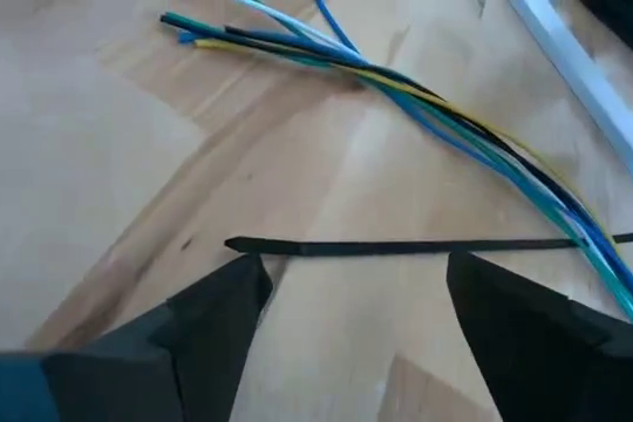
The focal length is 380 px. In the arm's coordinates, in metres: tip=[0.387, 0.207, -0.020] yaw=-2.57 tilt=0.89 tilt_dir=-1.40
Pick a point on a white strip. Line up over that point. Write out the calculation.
White strip: pixel (631, 140)
Where the gripper would land: (323, 291)
Gap right in the picture ~ 0.218 m
Gap up in the picture ~ 0.119 m
Picture right, in the arm's axes = (cos(yaw), sin(yaw)) = (cos(-2.57), sin(-2.57)) = (-0.841, -0.541)
Picture up, in the arm's axes = (-sin(yaw), cos(yaw)) = (0.541, -0.841)
Move = gap right * picture right + gap up * picture up = 0.218 * (-0.841, -0.541) + 0.119 * (0.541, -0.841) = (-0.119, -0.218) m
New position = tip + move = (0.387, 0.207) + (-0.119, -0.218) = (0.268, -0.011) m
Distance to move = sqrt((-0.119)**2 + (-0.218)**2) = 0.248 m
Lined up already (within 0.02 m)? 0.248 >= 0.02, so no
